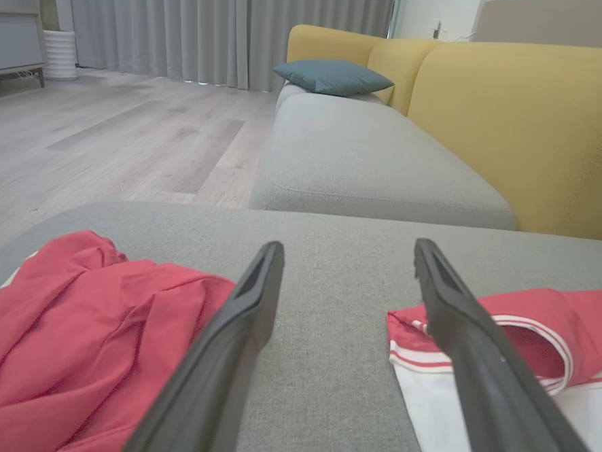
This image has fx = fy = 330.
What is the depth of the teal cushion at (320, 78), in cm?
175.1
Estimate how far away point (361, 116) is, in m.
1.173
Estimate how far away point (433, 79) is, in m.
1.354
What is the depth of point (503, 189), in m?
0.822
